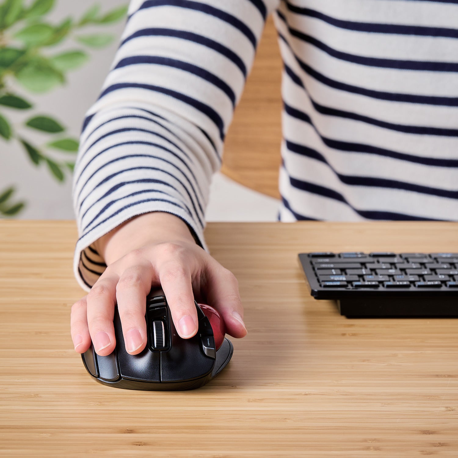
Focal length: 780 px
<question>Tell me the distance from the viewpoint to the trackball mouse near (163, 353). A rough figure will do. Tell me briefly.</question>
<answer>The depth of the trackball mouse near (163, 353) is 19 inches.</answer>
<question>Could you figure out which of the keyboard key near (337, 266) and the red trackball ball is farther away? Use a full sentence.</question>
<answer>As for the keyboard key near (337, 266) and the red trackball ball, the farther away is the keyboard key.</answer>
